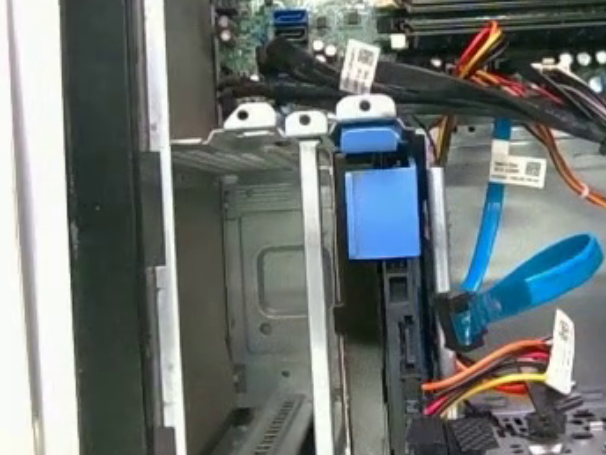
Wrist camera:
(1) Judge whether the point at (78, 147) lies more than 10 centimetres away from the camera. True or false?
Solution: True
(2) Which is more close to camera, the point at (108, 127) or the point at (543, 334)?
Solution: The point at (108, 127)
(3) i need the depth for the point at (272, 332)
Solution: About 36.7 centimetres
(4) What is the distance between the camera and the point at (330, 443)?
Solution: About 21.3 centimetres
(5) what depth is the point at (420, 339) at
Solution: About 21.2 centimetres
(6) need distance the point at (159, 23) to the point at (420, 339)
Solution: About 11.9 centimetres
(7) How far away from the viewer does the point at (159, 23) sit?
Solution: About 20.2 centimetres
